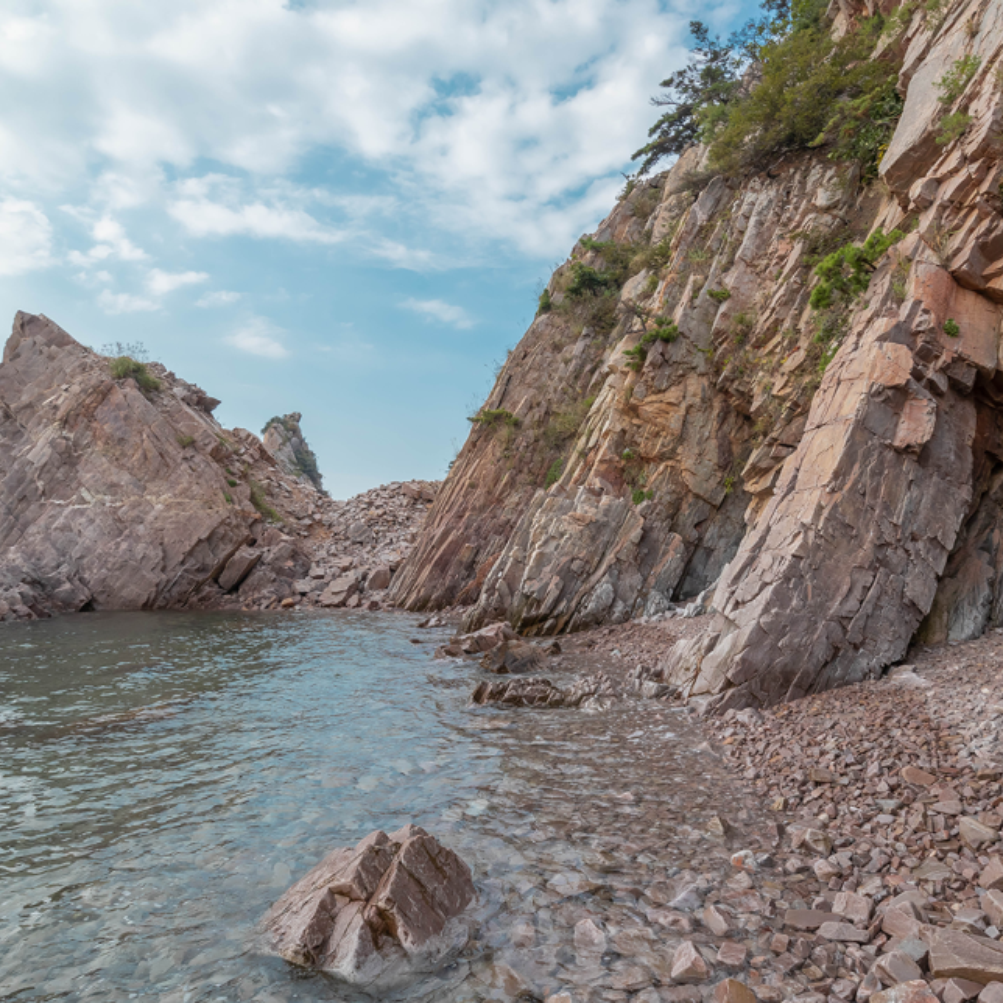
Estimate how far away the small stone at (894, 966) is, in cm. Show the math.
Endpoints: (874, 974), (916, 963)
Real size ≈ 30.9 cm
Size in the image = √((916 − 874)² + (974 − 963)²) = 43 px
Focal length ≈ 650 px
Depth = focal length × real size ÷ size in the image = 650 × 30.9 ÷ 43 = 467.1 cm
